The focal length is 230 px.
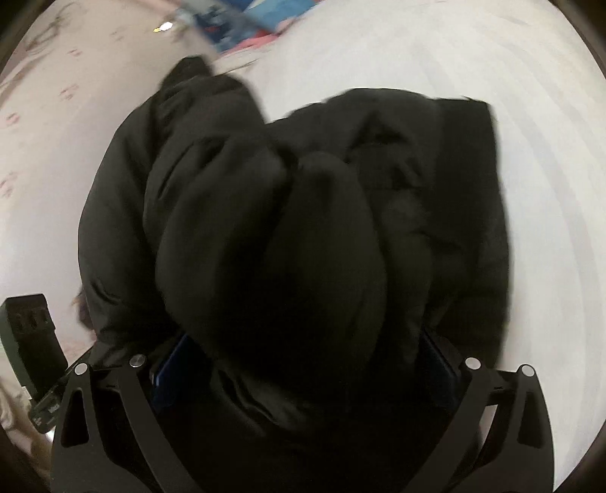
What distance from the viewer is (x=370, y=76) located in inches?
10.02

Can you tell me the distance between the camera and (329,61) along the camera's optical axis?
357 mm

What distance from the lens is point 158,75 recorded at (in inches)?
34.05

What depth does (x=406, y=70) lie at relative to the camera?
0.670 feet

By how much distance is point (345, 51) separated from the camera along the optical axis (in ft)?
1.074

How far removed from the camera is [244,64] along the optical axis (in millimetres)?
701

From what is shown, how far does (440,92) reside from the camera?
16.2 centimetres

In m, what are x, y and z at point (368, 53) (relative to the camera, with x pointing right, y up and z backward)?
(0.108, 0.320, -0.276)

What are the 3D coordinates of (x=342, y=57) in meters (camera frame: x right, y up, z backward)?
(0.074, 0.355, -0.328)

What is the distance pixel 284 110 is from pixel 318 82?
0.314 feet

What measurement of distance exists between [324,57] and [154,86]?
3.654ft

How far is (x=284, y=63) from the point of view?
514mm

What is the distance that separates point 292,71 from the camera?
46.3cm

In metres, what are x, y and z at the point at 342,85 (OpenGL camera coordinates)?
(0.061, 0.254, -0.301)
